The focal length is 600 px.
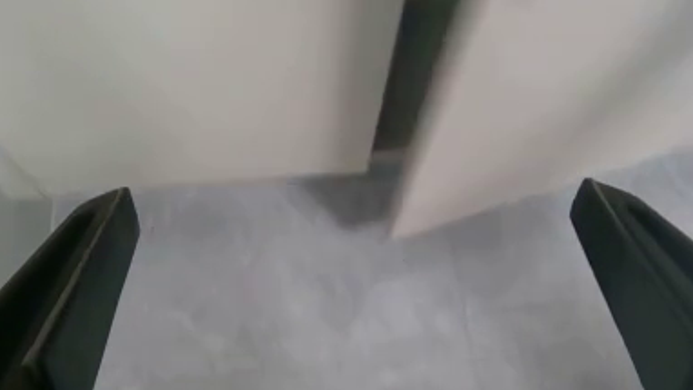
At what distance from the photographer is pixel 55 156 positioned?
58.5 cm

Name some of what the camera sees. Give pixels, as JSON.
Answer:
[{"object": "ajar door", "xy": [534, 60]}]

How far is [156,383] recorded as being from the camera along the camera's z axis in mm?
719

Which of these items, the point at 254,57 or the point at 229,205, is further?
the point at 229,205

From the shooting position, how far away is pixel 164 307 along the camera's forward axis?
0.755 meters

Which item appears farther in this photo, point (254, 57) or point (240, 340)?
point (240, 340)

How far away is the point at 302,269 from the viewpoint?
0.799 metres

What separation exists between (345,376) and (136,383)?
10.33 inches

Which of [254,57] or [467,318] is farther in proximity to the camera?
[467,318]

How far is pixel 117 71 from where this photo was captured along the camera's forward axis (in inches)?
19.17

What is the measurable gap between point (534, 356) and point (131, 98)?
58.8 centimetres

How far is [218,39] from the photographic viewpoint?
473mm

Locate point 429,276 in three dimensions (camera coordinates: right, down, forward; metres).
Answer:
(0.111, 0.112, 0.816)

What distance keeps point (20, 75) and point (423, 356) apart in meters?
0.561

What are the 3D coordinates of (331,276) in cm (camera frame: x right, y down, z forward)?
(-2.3, 11.0, 80.0)

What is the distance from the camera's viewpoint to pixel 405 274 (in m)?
0.813

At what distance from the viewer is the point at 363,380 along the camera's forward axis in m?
0.748

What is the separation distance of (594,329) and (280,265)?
1.415 feet
